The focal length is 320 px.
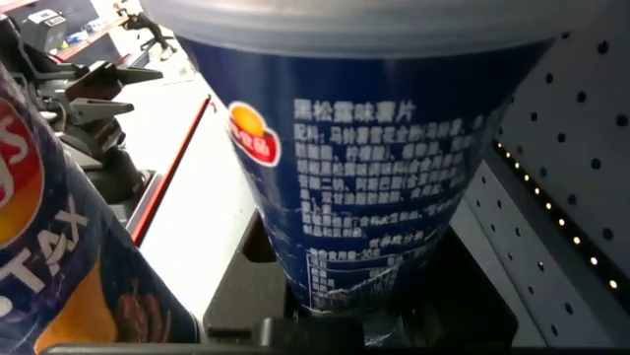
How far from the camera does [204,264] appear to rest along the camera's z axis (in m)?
0.267

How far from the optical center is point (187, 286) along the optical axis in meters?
0.253

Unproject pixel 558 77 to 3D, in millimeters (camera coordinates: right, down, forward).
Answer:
(141, -57, 183)

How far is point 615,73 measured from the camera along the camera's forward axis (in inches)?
5.89

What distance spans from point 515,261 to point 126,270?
238mm

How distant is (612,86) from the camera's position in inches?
5.97

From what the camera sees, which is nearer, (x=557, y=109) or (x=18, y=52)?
(x=557, y=109)

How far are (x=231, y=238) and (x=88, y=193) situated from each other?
14.4cm

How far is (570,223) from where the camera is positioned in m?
0.184

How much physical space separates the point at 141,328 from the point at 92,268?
4.3 cm

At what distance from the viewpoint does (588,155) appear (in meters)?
0.169

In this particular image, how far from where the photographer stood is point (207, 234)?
0.961 ft

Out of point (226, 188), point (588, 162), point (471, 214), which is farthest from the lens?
point (226, 188)

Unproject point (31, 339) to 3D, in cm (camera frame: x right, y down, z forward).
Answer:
(-10.8, 6.2, 12.2)

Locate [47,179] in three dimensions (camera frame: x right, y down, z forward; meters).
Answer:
(-0.103, 0.001, 0.123)

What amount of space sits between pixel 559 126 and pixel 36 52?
0.573 meters

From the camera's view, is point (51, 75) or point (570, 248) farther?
point (51, 75)

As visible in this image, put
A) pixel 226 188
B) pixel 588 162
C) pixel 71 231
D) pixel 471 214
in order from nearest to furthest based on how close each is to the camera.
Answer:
1. pixel 71 231
2. pixel 588 162
3. pixel 471 214
4. pixel 226 188

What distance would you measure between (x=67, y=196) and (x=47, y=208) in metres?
0.012

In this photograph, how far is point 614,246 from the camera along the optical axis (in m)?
0.159

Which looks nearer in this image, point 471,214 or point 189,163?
point 471,214

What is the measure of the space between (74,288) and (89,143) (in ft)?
1.417

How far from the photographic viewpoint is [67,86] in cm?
42.4
